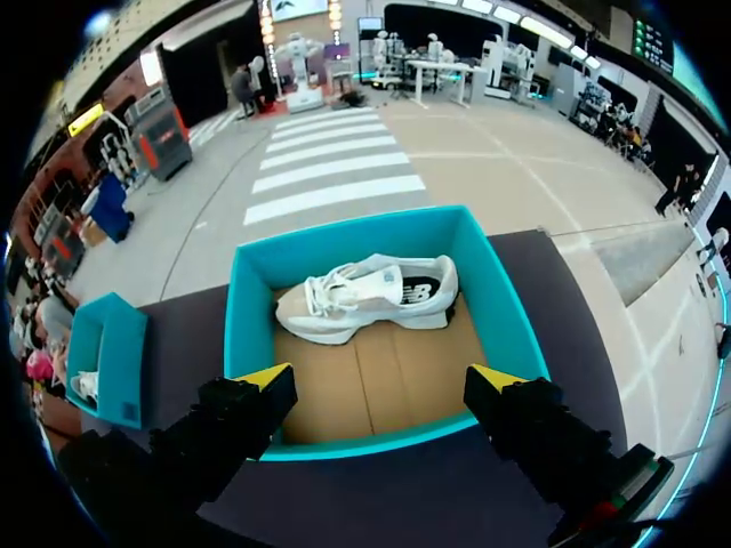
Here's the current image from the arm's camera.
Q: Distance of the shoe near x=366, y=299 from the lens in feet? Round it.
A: 1 ft
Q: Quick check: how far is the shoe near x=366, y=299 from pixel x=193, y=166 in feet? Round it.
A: 13 ft
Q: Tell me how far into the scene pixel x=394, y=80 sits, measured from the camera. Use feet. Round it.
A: 12 ft
